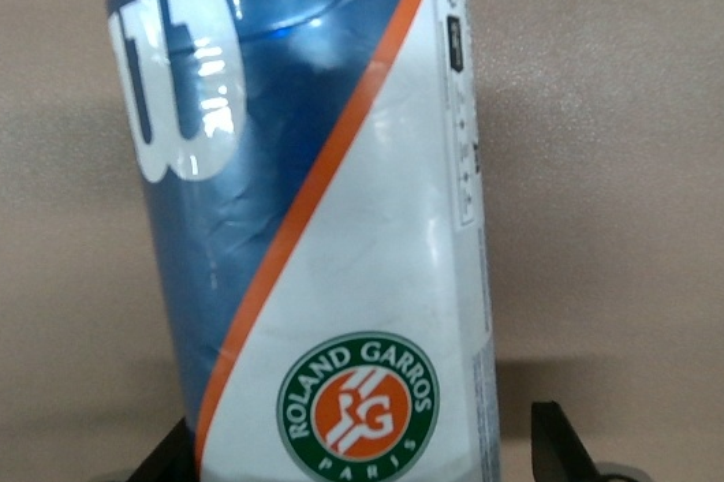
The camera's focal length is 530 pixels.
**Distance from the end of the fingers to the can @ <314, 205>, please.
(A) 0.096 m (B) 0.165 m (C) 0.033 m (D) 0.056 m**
A

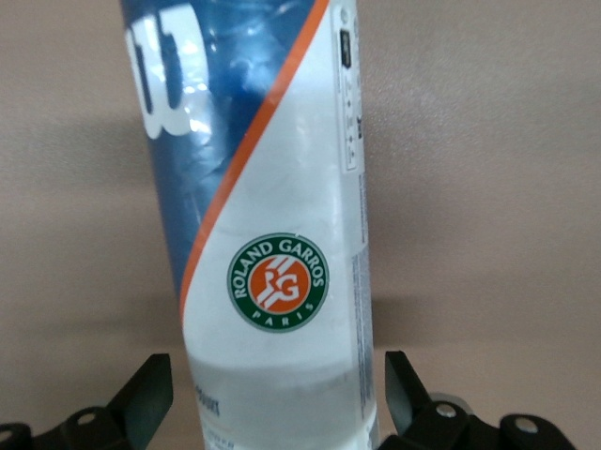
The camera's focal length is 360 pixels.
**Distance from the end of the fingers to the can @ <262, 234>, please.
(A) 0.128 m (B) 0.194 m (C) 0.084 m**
C

